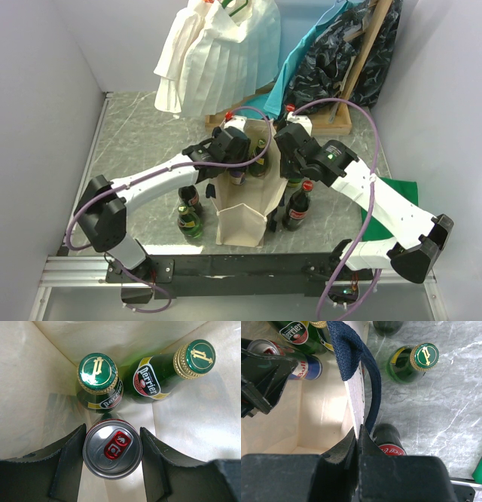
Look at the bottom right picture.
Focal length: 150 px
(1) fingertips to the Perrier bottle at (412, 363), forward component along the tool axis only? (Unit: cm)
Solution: about 6 cm
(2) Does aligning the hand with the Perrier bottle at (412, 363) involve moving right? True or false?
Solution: true
